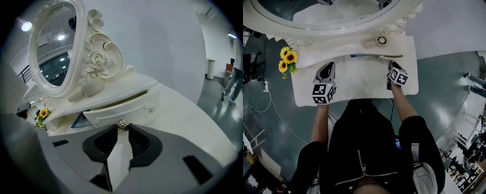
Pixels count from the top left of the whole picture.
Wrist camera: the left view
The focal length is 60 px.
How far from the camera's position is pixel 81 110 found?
0.424ft

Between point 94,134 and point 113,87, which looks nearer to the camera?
point 94,134

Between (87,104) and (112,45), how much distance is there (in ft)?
0.668

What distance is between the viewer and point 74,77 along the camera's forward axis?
0.191m

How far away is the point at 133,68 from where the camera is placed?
0.208 m

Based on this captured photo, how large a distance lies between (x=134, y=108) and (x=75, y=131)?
0.866ft

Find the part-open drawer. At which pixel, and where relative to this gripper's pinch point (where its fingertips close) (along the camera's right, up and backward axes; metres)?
(129, 110), offset (0.020, 0.026, -0.002)

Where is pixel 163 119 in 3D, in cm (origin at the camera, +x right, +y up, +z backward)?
(10.7, -6.0, -12.6)

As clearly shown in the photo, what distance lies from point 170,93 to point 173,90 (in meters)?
0.031

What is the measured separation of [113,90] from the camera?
143mm

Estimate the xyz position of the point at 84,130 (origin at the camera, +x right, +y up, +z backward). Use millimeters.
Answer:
(-144, -128, -175)

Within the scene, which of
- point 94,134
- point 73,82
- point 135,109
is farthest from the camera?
point 73,82

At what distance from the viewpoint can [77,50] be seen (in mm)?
145

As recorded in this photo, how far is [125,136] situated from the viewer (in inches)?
4.99

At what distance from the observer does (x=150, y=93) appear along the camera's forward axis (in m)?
0.106

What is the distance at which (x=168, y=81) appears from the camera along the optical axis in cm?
31.2

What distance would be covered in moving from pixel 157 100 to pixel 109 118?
0.355ft

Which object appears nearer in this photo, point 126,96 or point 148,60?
point 126,96
